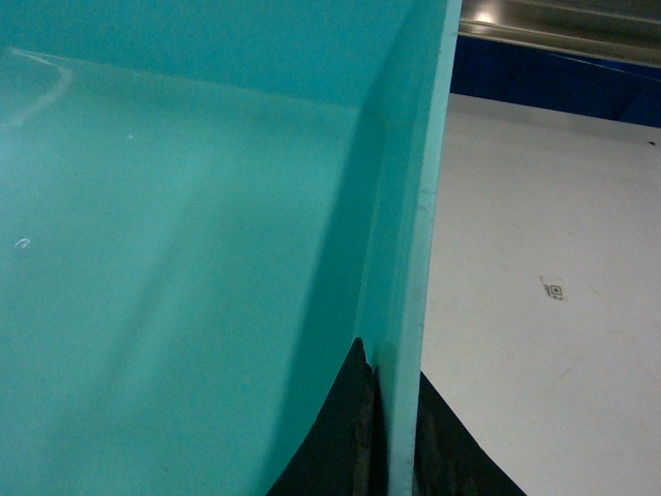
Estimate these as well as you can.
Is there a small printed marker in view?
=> yep
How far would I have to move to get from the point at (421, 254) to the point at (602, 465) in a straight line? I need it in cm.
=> 23.8 cm
